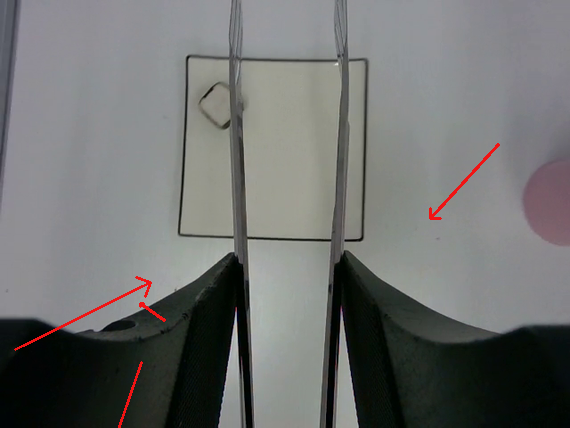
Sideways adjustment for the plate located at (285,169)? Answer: Left: 3 mm
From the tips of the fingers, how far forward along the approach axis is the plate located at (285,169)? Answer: 230 mm
